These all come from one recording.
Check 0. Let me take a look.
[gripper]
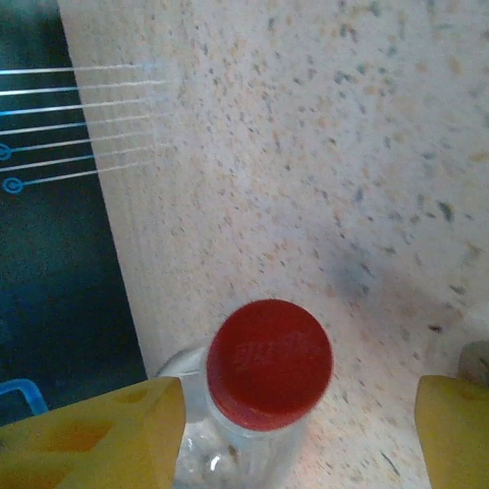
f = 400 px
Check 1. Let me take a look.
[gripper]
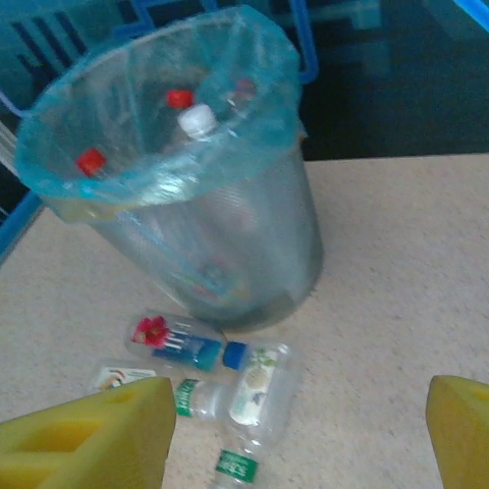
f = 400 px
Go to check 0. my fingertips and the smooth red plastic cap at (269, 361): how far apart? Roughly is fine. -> 11mm.
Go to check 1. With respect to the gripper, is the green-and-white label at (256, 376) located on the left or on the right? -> Left.
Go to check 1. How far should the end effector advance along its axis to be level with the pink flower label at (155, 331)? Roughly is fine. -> 313mm.
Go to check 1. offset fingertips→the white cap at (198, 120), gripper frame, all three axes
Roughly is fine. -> 92mm to the left; 15mm up; 314mm forward.
